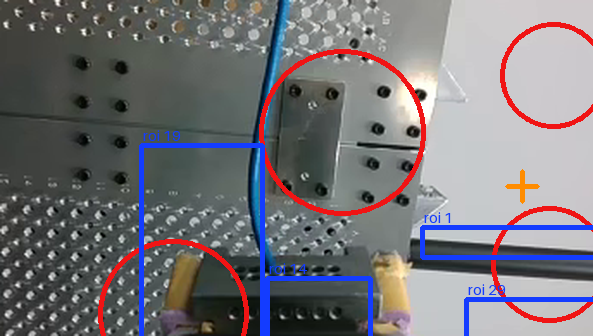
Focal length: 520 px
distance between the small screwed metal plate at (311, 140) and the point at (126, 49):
0.163 m
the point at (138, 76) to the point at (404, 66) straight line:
0.213 m
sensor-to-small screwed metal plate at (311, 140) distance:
0.431 m
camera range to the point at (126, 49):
0.409 m
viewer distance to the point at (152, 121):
0.421 m
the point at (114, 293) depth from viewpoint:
0.446 m
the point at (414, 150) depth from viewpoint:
0.444 m
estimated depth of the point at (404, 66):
0.429 m
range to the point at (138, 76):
0.413 m
